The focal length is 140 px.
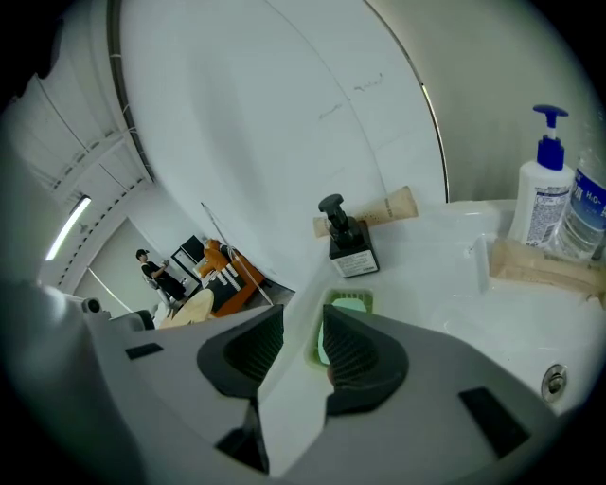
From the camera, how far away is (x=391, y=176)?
19.2 cm

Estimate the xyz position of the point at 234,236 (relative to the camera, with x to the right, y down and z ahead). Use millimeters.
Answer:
(-532, -24, 1038)

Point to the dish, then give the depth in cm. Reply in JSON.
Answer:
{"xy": [317, 351], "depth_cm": 17.2}

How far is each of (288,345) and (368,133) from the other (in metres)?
0.341

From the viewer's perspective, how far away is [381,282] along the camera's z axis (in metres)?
0.201

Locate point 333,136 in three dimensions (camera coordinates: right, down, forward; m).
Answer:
(0.047, -0.163, 0.197)

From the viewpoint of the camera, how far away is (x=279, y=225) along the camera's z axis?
1.642 feet

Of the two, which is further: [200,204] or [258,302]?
[258,302]

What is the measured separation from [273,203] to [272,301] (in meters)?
1.325

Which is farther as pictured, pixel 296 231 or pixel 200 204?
pixel 200 204

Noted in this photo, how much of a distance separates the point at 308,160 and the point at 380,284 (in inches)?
9.90

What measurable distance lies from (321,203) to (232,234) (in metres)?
1.017

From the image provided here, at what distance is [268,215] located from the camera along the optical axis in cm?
49.5

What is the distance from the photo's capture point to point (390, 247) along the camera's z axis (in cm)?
22.3

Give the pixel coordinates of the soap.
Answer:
(348, 305)

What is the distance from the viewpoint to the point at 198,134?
1.225 feet

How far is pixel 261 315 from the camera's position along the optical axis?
86mm

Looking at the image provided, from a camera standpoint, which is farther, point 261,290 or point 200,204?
point 261,290

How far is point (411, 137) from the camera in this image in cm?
13.8
